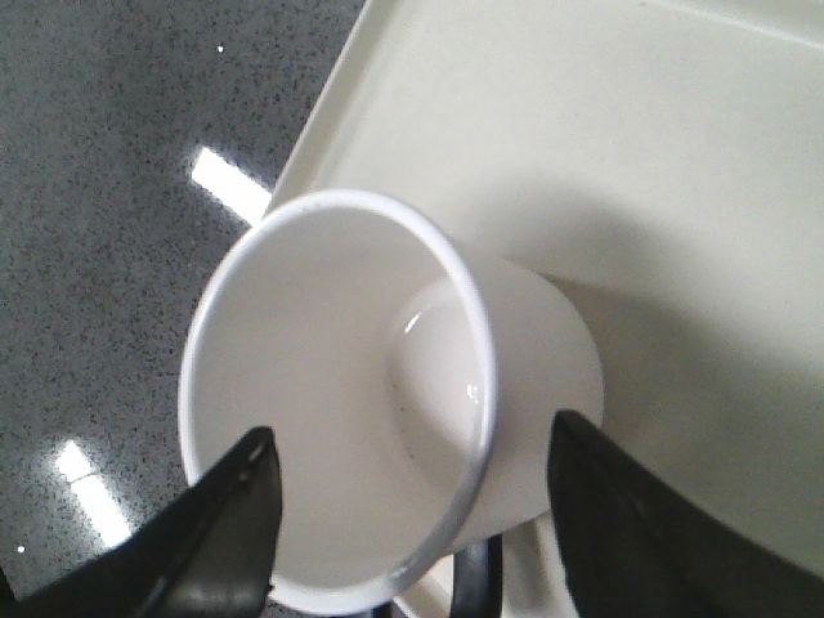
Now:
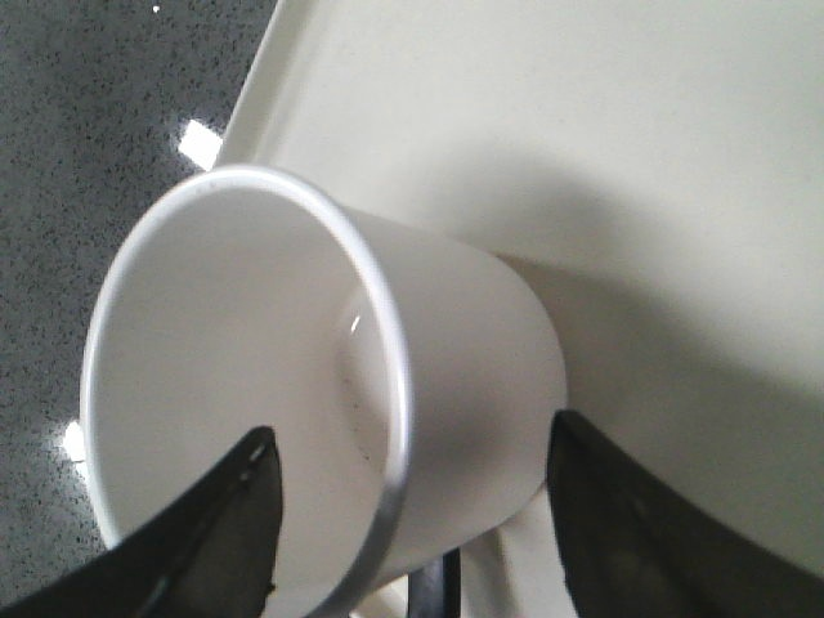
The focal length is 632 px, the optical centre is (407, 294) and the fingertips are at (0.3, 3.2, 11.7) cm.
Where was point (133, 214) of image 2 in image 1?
[189, 232]
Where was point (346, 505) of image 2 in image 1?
[397, 497]
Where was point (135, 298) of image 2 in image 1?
[235, 299]
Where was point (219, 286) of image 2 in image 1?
[302, 293]
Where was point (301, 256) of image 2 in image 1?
[372, 269]
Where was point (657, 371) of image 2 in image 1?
[684, 380]
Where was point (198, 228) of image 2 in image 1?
[297, 240]
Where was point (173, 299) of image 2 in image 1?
[263, 303]
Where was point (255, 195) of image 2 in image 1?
[353, 213]
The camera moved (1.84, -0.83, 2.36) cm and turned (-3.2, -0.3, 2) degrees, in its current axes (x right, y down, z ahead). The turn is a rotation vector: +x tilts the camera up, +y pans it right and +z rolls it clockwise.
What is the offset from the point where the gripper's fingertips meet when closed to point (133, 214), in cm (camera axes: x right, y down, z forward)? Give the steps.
In image 1: (189, 232)
Lens distortion: small
Without the rotation = (189, 232) rotated by (3.2, 0.3, -2) degrees = (189, 204)
Disparity in x = 189 - 133 = 56 px
Pixels from centre = 189 - 407 = -218 px
Depth = (focal length × move right - pixels from centre × move ahead) / disparity = (632 × 1.84 - (-218) × 2.36) / 56 = (1162.88 - (-514.48)) / 56 = 1677.36 / 56 = 30.0 cm
Right of the camera = (x - centre x) × depth / focal length = (133 - 407) × 30.0 / 632 = -13.0 cm
Down from the camera = (y - centre y) × depth / focal length = (214 - 294) × 30.0 / 632 = -3.8 cm
Offset = (right, down, depth) - fingertips = (-13.0, -3.8, 30.0) - (0.3, 3.2, 11.7) = (-13.3, -7.0, 18.3) cm
If I closed now, would that point be between the fingertips? no
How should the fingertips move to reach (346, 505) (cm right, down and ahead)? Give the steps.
In image 1: (397, 497)
Lens distortion: small
Without the rotation = (397, 497) rotated by (3.2, 0.3, -2) degrees = (407, 459)
Disparity in x = 407 - 346 = 61 px
Pixels from centre = 407 - 407 = 0 px
Depth = (focal length × move right - pixels from centre × move ahead) / disparity = (632 × 1.84 - 0 × 2.36) / 61 = (1162.88 - 0) / 61 = 1162.88 / 61 = 19.1 cm
Right of the camera = (x - centre x) × depth / focal length = (346 - 407) × 19.1 / 632 = -1.8 cm
Down from the camera = (y - centre y) × depth / focal length = (505 - 294) × 19.1 / 632 = 6.4 cm
Offset = (right, down, depth) - fingertips = (-1.8, 6.4, 19.1) - (0.3, 3.2, 11.7) = (-2.1, 3.2, 7.4) cm
If I closed now, would that point be between the fingertips? no
